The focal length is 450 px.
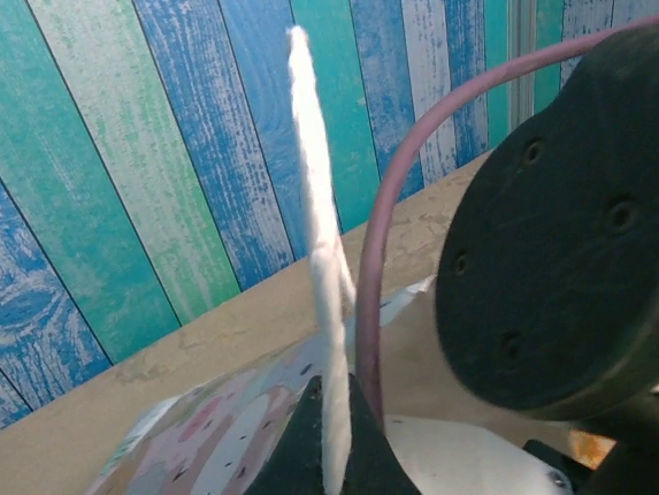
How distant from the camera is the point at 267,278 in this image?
0.67m

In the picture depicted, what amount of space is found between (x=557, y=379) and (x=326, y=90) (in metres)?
0.62

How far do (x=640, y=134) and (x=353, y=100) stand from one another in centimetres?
63.2

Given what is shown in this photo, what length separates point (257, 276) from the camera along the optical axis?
65.7 centimetres

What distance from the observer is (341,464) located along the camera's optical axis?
0.205ft

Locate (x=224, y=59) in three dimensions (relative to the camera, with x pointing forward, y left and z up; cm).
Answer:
(54.1, 12.7, 22.8)

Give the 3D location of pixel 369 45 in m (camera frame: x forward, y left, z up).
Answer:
(0.656, -0.059, 0.297)

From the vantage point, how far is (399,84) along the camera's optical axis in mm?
711

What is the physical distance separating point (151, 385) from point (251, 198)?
0.871 feet

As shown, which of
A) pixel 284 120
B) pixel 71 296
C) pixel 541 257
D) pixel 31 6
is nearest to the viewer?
pixel 541 257

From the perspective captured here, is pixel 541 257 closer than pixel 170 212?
Yes

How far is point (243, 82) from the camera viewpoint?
0.56 meters

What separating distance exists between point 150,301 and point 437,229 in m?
0.41

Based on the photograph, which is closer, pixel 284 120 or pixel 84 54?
pixel 84 54

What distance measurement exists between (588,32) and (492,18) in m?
0.16

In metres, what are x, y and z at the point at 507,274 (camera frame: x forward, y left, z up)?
(0.089, -0.035, -0.005)

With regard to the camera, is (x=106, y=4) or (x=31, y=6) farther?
(x=106, y=4)

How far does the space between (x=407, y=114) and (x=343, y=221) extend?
0.21 metres

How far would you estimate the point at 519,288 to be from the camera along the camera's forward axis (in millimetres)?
85

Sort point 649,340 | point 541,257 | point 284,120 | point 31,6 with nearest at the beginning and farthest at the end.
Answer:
point 649,340 → point 541,257 → point 31,6 → point 284,120

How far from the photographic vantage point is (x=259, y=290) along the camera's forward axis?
623mm

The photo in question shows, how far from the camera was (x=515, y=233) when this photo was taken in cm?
9.1

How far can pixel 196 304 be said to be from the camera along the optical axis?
2.009 feet
